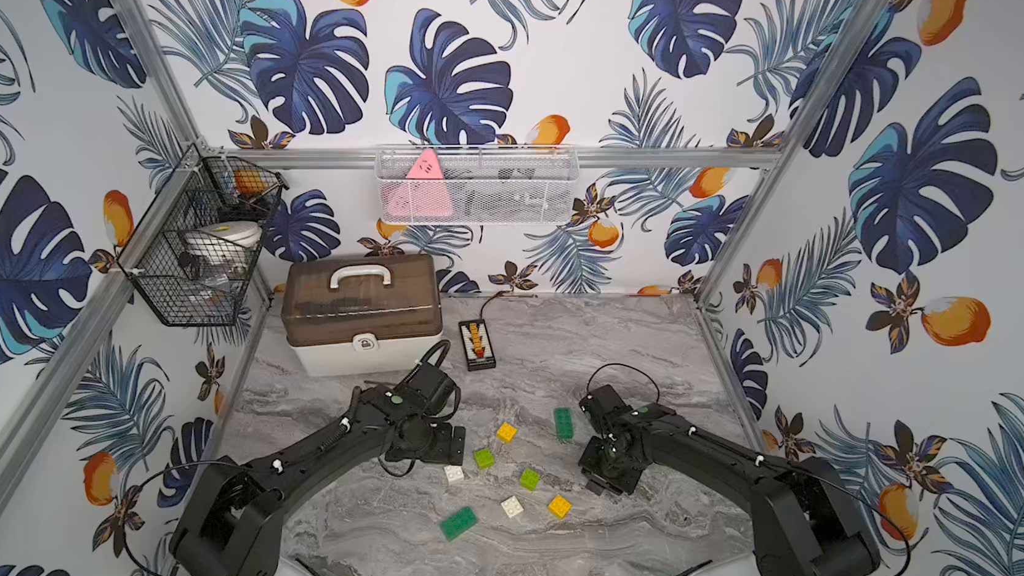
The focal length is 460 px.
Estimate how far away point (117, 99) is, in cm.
74.7
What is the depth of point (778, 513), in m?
0.446
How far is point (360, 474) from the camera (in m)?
0.927
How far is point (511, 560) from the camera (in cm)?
82.2
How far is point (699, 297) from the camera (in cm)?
124.9
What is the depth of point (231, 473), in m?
0.455
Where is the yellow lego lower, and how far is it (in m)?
(559, 506), 0.866 m
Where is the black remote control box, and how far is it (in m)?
(479, 355), 1.088 m
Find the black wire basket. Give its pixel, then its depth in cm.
(194, 254), 82.3 cm
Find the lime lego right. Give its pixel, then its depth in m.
(530, 479), 0.902 m
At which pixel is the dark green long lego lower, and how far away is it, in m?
(459, 523), 0.851 m
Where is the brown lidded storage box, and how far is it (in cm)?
(342, 315), 90.1 cm
